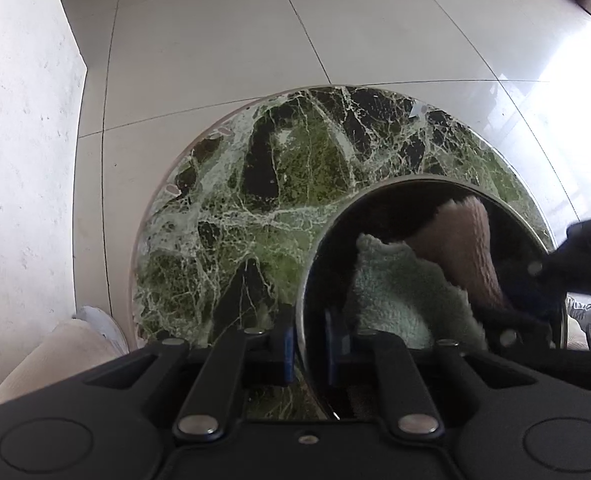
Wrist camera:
**Taking depth into account, what's the distance between the surface at x=94, y=285 and the surface at x=273, y=409 in cm?**
approx. 66.8 centimetres

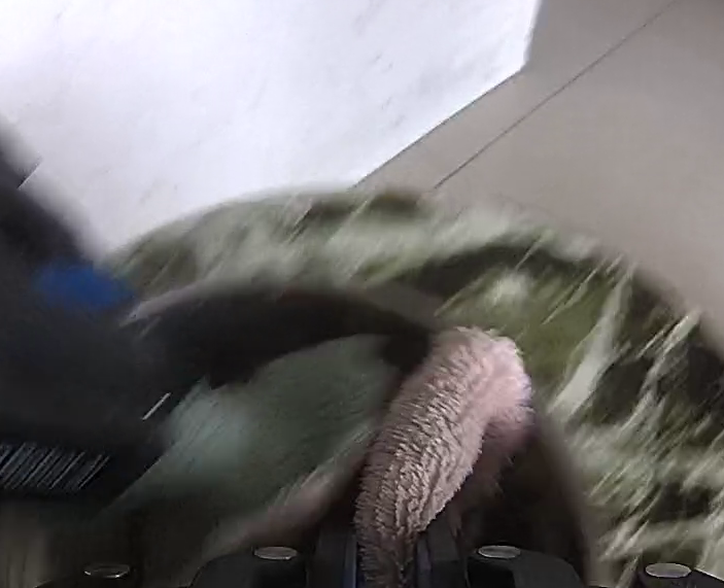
**Taking depth into account, what's the distance between the surface at x=285, y=57 and the surface at x=167, y=76 in cm?**
approx. 15.2 centimetres

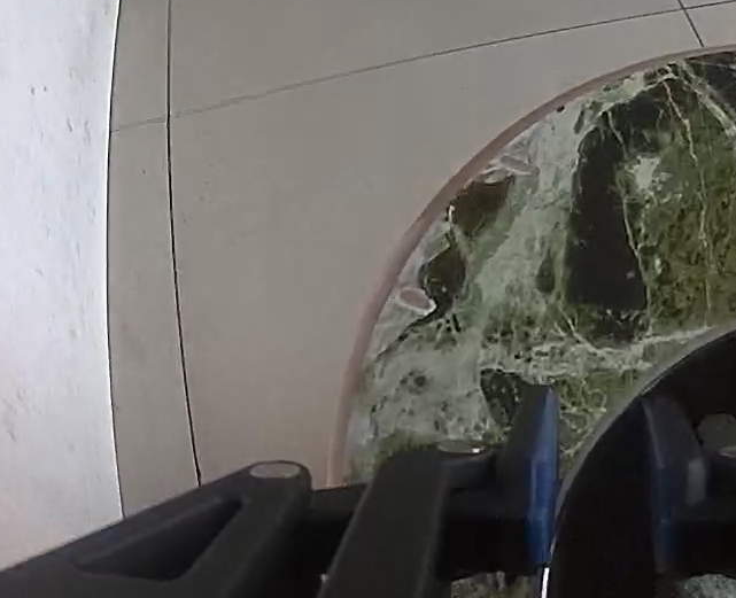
**Taking depth into account, what's the distance between the surface at x=35, y=582 and the surface at x=121, y=364 in cm?**
approx. 79.0 centimetres

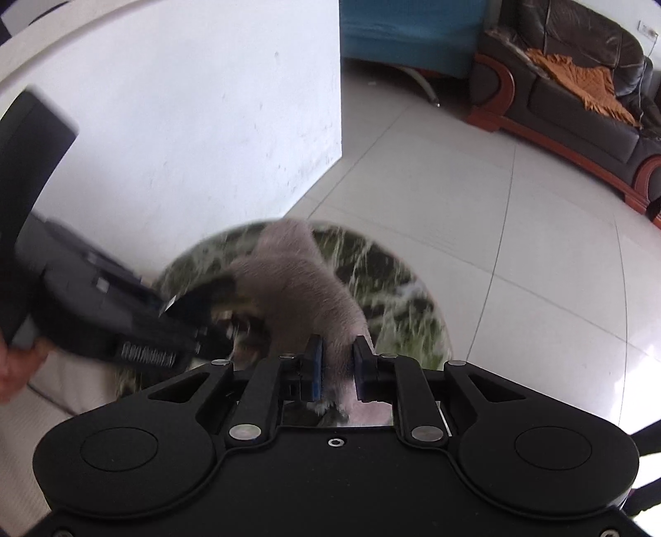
**Taking depth into account, what's the distance between the surface at x=540, y=259 and the surface at x=312, y=392 in cm?**
approx. 110.6 centimetres

